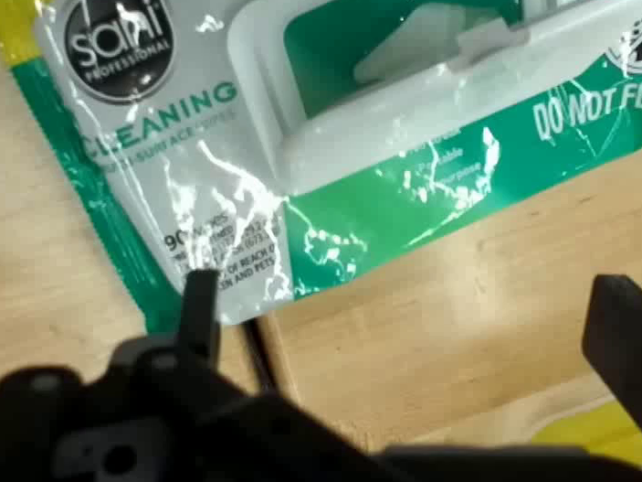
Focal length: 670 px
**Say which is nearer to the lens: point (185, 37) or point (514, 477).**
point (514, 477)

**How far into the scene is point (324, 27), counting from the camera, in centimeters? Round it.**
20

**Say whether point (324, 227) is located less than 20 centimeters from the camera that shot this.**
No

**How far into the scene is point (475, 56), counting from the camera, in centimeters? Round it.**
16

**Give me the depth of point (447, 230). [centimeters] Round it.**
25

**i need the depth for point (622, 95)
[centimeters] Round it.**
24

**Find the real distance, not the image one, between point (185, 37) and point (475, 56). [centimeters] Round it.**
8

